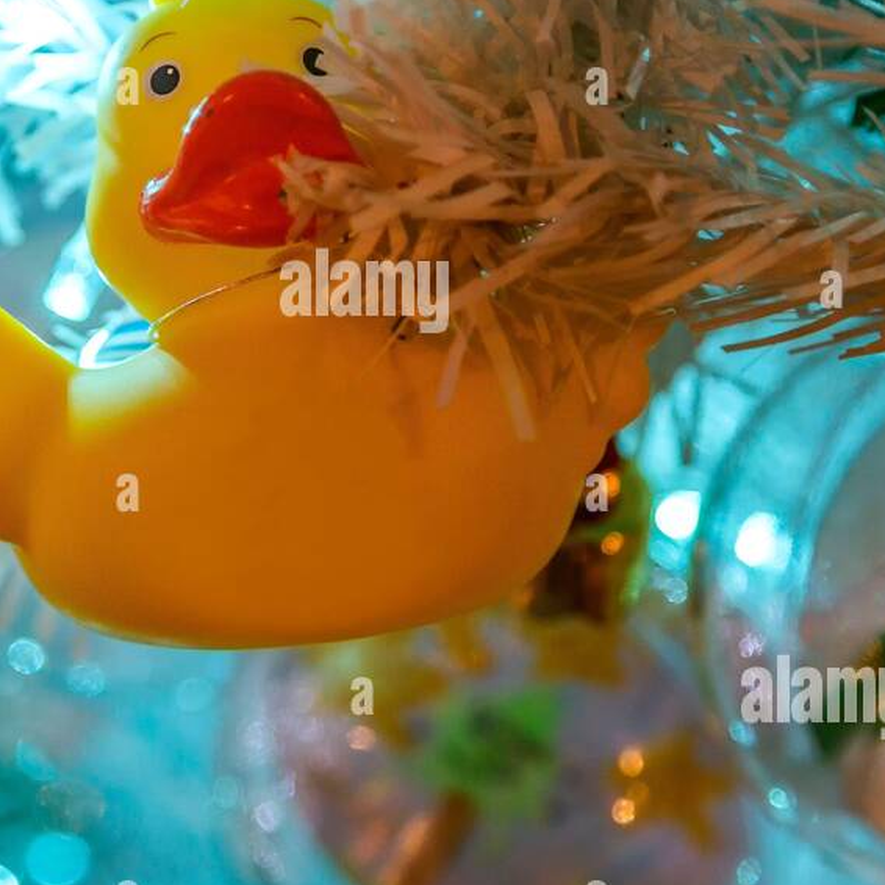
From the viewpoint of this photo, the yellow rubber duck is 0.283 metres away.
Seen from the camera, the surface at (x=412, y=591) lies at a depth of 0.287 metres.
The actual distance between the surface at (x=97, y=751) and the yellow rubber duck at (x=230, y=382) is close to 0.135 metres.
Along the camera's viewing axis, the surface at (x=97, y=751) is 0.402 metres out.
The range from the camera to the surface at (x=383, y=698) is 0.345 metres.
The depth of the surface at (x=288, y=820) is 0.356 metres.
